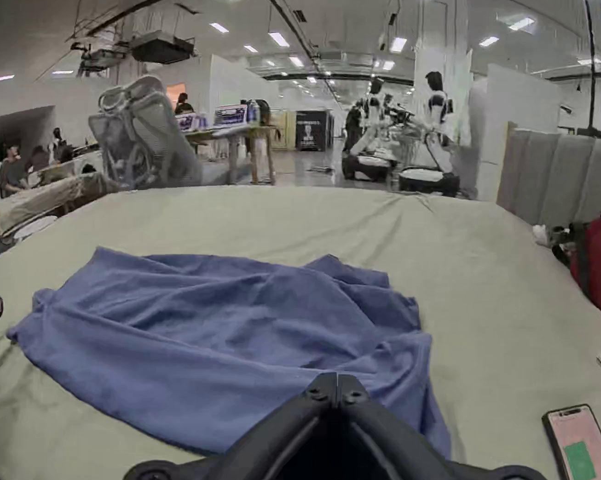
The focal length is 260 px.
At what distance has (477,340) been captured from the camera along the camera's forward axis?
26.4cm

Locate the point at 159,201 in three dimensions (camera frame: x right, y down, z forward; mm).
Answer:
(-559, -157, 947)

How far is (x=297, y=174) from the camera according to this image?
4309mm

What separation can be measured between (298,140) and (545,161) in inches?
266.40

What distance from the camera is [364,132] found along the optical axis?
3674 millimetres

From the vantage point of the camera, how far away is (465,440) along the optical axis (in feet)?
0.500

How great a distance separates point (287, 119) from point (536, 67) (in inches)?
287.37

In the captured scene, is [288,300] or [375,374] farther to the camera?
[288,300]

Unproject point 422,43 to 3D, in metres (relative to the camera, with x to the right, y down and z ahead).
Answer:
(2.432, -4.411, 4.300)

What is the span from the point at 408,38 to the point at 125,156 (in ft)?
22.684

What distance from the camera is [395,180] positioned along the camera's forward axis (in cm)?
363.3

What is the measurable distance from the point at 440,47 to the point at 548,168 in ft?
18.971

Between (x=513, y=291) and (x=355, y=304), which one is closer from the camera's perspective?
(x=355, y=304)

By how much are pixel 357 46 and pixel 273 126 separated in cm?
636.0

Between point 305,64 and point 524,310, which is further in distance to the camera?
point 305,64

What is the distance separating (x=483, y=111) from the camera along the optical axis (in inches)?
91.92

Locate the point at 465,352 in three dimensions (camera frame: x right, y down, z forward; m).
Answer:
(0.194, 0.134, 0.249)

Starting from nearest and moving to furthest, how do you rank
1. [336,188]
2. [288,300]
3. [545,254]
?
[288,300], [545,254], [336,188]

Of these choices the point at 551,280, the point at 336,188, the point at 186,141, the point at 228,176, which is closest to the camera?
the point at 551,280

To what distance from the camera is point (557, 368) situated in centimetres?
19.0

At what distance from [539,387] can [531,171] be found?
847 mm

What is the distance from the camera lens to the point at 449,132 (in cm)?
263.1

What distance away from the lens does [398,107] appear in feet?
8.397
